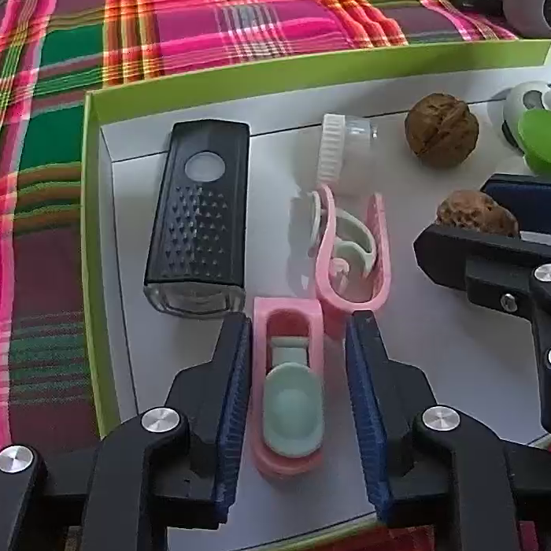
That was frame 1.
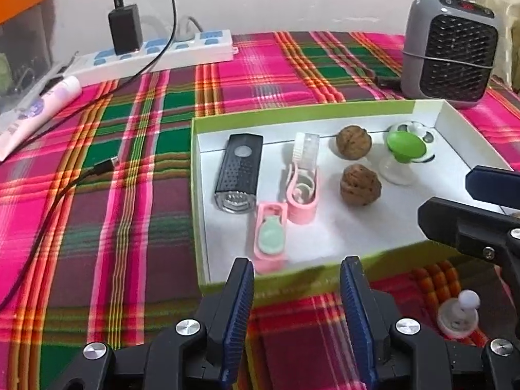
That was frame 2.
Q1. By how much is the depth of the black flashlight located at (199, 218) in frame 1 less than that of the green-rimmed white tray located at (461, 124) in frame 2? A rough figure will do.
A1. 132 millimeters

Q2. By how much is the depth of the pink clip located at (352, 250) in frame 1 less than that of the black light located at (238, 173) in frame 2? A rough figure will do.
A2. 69 millimeters

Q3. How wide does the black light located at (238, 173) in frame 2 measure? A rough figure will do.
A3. 28 millimeters

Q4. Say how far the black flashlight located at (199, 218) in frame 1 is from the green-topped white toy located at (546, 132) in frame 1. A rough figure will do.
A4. 125 millimeters

